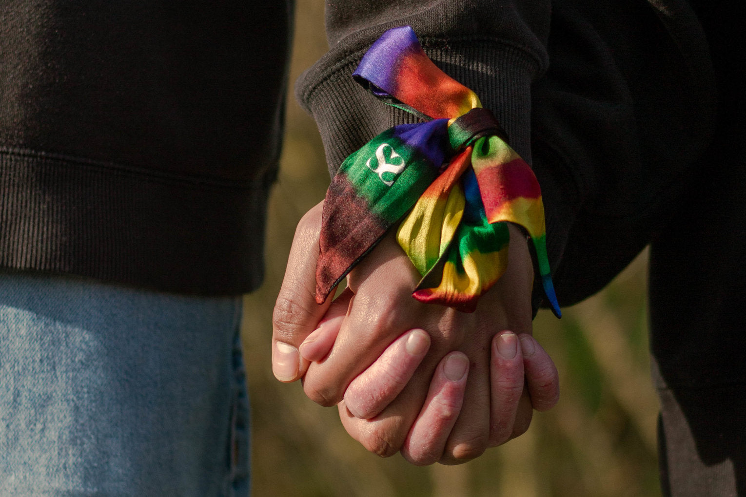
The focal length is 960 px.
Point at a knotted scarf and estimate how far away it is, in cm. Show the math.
Location: (430, 185)
Edges: (384, 33), (472, 310)
Size in the image = √((472 - 384)² + (310 - 33)²) = 291 px
Real size ≈ 13.0 cm
Distance from the camera = focal length × real size / size in the image = 960 × 13.0 / 291 = 42.9 cm
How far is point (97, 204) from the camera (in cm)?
51.4
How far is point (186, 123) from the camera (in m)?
0.544
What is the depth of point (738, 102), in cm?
56.5
